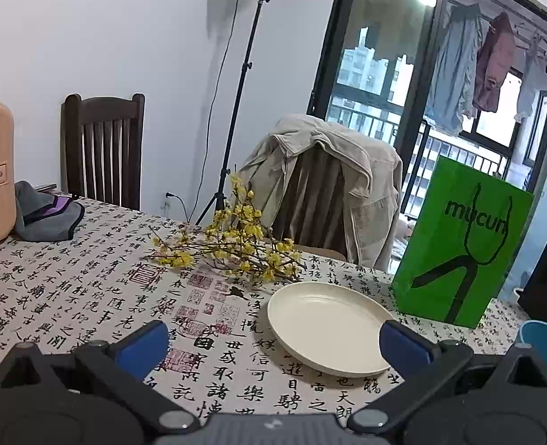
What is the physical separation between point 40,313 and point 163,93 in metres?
1.23

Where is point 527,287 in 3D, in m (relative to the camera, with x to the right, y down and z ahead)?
(0.679, 0.164, 0.684)

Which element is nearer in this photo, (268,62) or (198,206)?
(268,62)

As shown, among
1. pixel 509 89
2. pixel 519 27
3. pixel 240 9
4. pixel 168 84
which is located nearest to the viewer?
pixel 168 84

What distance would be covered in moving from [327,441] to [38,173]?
0.93m

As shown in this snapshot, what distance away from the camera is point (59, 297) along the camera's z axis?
38.9cm

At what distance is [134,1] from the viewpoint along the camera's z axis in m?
0.88

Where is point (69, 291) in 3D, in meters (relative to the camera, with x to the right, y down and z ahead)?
(-0.297, 0.096, 0.408)

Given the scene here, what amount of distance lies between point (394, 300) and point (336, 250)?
29.95 inches

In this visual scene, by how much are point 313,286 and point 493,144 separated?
4.18 metres

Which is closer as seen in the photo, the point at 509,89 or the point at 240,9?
the point at 240,9

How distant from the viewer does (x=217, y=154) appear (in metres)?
1.82

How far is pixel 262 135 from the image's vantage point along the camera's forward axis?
6.065 feet

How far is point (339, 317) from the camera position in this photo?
0.51 meters

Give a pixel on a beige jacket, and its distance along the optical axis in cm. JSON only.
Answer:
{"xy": [377, 197], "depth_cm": 123.9}

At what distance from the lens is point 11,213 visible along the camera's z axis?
45.5cm

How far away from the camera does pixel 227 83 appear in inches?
66.20

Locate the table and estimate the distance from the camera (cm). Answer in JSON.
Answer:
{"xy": [57, 300], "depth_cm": 38.1}

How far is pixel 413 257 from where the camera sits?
568 mm
